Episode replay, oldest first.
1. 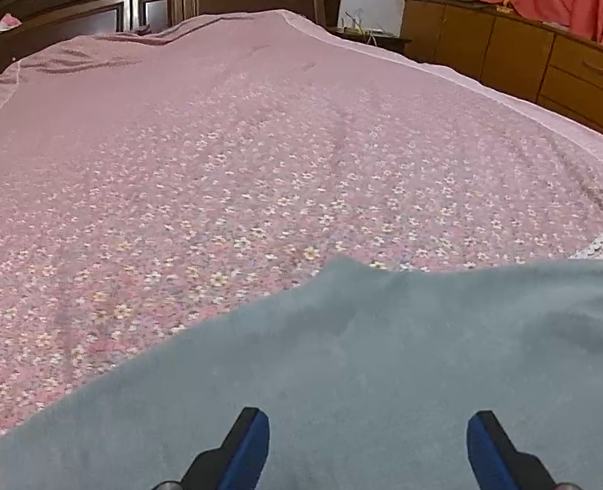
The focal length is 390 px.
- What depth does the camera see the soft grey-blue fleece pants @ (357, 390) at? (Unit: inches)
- 6.8 inches.
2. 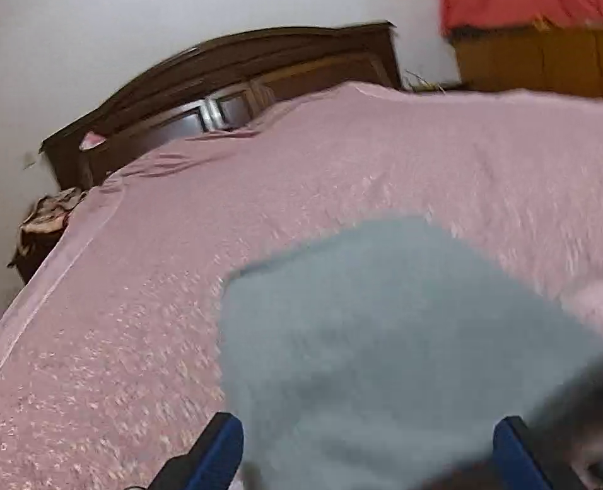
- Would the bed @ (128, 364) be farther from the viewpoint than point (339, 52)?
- No.
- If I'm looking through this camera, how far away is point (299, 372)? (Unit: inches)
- 6.2 inches.
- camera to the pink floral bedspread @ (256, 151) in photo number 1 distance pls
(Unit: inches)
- 15.3 inches.
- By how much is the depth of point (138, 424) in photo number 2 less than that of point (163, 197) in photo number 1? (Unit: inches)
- 3.8 inches.
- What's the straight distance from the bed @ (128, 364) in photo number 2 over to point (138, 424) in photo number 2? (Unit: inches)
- 3.1 inches.
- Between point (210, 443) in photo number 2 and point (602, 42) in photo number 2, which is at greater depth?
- Point (602, 42) in photo number 2.
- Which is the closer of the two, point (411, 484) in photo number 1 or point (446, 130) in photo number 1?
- Point (411, 484) in photo number 1.
